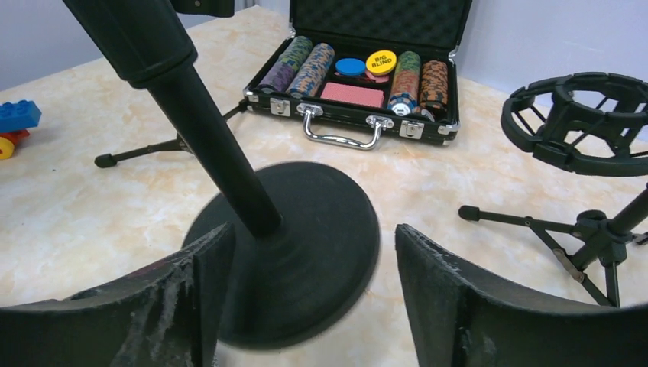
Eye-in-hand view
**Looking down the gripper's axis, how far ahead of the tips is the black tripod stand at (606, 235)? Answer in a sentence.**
Moving straight along its axis, the tool tip reaches the level of the black tripod stand at (606, 235) after 6.1 centimeters.

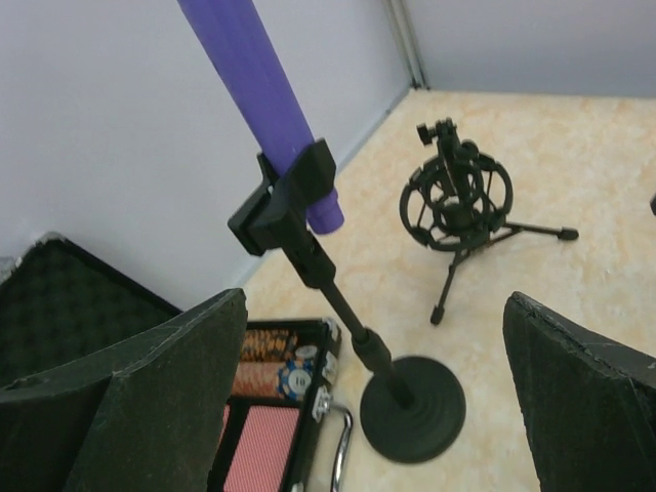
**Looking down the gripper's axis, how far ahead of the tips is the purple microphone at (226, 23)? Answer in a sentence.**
Moving straight along its axis, the tool tip reaches the level of the purple microphone at (226, 23) after 14.4 centimeters.

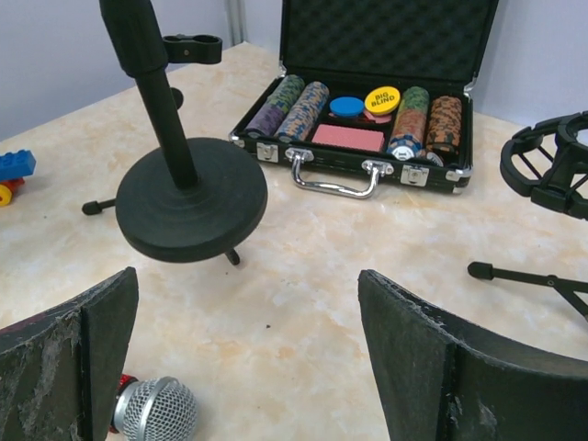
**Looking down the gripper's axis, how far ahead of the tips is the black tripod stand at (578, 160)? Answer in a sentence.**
Moving straight along its axis, the tool tip reaches the level of the black tripod stand at (578, 160) after 8.0 centimeters.

